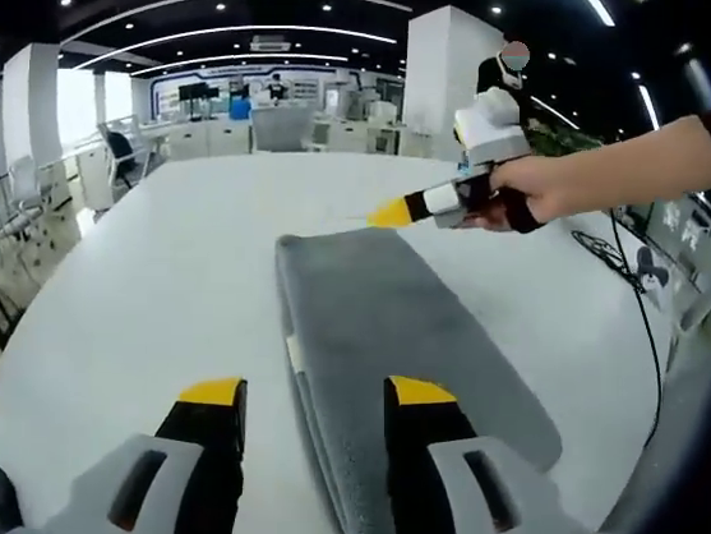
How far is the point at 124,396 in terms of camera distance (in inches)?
5.43

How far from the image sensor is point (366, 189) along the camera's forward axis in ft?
2.00

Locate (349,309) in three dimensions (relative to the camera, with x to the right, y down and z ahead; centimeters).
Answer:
(-0.6, 4.3, 27.3)

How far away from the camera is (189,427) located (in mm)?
61

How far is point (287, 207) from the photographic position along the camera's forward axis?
0.47 metres

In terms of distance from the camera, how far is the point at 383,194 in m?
0.59

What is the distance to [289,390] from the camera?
0.616 ft

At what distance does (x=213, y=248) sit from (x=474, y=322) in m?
0.34

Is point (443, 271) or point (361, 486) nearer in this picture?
point (361, 486)

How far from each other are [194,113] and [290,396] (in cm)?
598.8

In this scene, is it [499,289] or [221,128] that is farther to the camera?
[221,128]

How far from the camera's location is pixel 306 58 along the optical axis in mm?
4903

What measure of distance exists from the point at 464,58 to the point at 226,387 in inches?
147.29

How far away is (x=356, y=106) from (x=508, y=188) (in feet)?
11.27

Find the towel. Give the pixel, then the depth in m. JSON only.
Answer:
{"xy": [406, 343], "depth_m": 0.244}

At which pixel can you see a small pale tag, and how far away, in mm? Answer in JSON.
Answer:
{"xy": [296, 353], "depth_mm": 219}

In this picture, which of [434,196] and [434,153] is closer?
[434,196]

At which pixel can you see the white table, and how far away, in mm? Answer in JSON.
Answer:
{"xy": [144, 280], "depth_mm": 255}

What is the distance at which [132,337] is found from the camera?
18.6 cm

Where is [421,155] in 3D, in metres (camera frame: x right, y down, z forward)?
(0.863, -1.392, 3.148)
